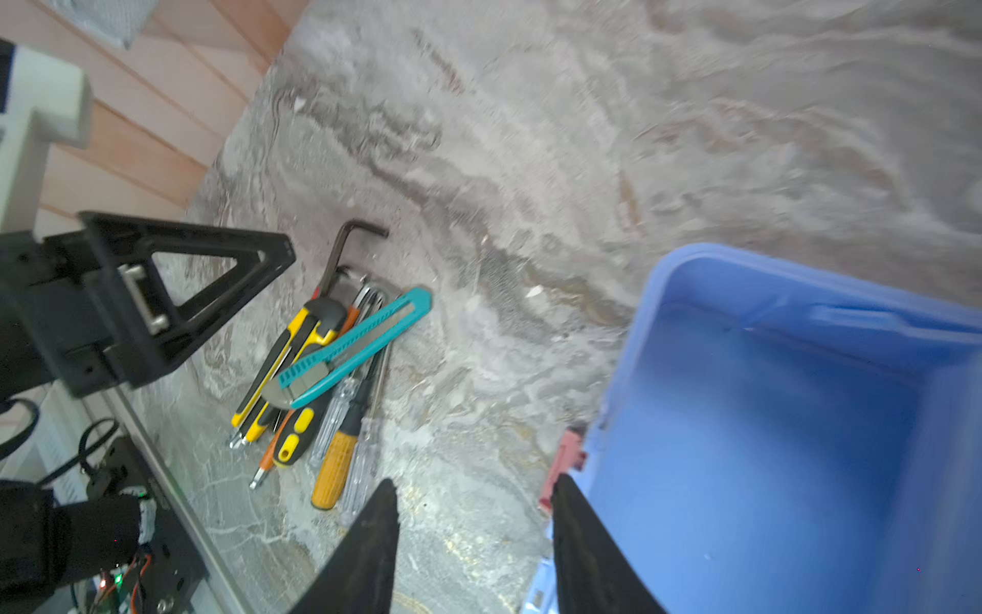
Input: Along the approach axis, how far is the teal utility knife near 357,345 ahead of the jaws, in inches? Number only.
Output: 7.3
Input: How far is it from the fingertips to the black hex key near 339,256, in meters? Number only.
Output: 0.280
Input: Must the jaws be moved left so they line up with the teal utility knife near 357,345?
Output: Yes
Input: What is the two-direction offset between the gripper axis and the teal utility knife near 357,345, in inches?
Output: 3.6 left, 3.0 down
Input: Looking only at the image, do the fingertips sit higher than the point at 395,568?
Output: Yes
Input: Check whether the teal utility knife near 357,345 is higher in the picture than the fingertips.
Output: Yes
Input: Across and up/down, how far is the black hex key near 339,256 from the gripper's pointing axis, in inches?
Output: 4.7 left, 1.0 down
